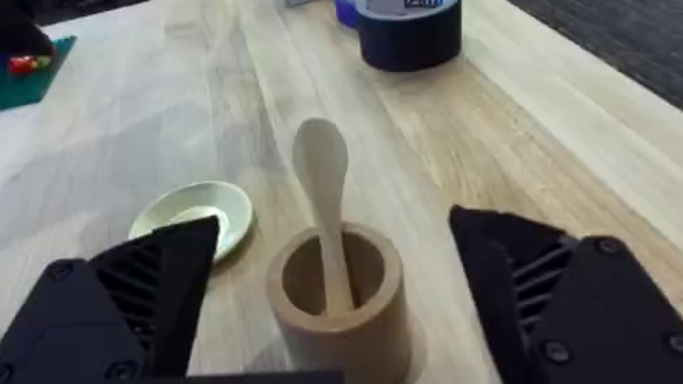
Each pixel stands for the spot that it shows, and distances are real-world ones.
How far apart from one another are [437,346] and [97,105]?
401 mm

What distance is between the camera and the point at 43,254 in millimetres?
333

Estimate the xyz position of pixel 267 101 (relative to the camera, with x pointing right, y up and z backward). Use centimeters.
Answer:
(-6.5, 7.9, -43.8)

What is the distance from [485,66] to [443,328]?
256 mm

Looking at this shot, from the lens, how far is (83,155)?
0.417 meters

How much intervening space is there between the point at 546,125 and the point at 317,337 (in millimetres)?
242

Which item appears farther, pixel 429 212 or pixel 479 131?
pixel 479 131

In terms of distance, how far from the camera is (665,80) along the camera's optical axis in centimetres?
182.0

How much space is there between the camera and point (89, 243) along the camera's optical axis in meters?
0.335

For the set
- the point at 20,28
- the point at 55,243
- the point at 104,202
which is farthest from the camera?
the point at 104,202

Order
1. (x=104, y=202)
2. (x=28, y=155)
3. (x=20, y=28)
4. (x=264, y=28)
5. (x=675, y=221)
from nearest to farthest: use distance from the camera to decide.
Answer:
1. (x=20, y=28)
2. (x=675, y=221)
3. (x=104, y=202)
4. (x=28, y=155)
5. (x=264, y=28)

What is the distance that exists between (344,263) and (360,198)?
0.105 m

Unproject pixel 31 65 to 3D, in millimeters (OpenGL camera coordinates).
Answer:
(-349, 142, -555)

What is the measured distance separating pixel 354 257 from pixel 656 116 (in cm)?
24.6

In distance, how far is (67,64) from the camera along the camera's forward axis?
0.571 m

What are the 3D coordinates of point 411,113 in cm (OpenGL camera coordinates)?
(5.4, 6.1, -39.0)

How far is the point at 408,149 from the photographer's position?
1.175 ft

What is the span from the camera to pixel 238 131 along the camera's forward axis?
16.09 inches

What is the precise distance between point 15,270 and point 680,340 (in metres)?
0.357

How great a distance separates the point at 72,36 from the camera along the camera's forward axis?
2.051ft

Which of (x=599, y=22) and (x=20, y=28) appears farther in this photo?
(x=599, y=22)

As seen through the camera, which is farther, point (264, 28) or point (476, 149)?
point (264, 28)

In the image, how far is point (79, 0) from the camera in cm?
328.5
